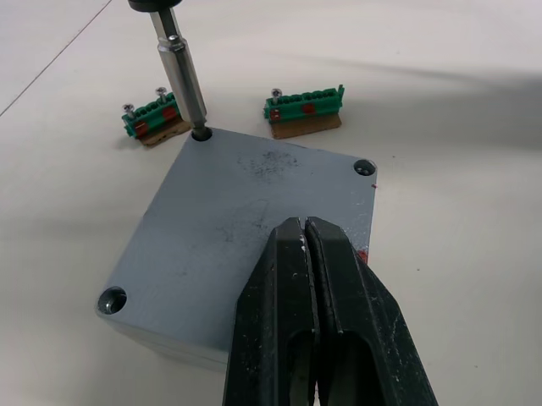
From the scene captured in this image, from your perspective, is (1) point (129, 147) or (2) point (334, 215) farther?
(1) point (129, 147)

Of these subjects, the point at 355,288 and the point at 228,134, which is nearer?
the point at 355,288

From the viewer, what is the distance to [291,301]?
0.204 ft

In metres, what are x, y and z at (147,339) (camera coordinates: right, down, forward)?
(-0.037, 0.041, 0.099)

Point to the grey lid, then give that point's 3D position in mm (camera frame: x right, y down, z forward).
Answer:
[220, 228], at (-16, 8, 103)

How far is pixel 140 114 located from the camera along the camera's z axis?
0.186 metres

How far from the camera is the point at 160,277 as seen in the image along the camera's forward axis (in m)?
0.094

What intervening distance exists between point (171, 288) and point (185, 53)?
69 millimetres

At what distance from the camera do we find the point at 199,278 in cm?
9.4

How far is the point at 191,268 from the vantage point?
9.5cm

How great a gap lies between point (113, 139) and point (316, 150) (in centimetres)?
12.7

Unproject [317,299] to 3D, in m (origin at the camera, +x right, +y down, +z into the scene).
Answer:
(0.009, 0.019, 0.067)

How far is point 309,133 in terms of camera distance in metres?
0.198

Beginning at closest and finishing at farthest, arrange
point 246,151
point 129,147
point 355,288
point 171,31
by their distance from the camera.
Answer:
point 355,288 < point 171,31 < point 246,151 < point 129,147

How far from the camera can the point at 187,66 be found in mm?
103

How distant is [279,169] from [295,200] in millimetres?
14

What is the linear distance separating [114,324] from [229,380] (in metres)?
0.049

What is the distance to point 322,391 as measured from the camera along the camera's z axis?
6.5 cm
